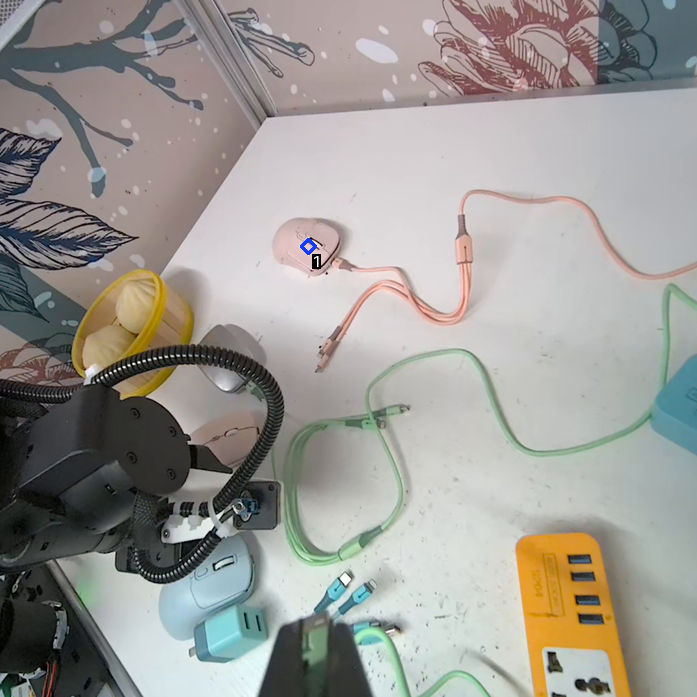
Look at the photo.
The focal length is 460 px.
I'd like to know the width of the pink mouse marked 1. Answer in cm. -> Approx. 6.2 centimeters.
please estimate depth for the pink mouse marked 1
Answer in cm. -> Approx. 54.2 centimeters.
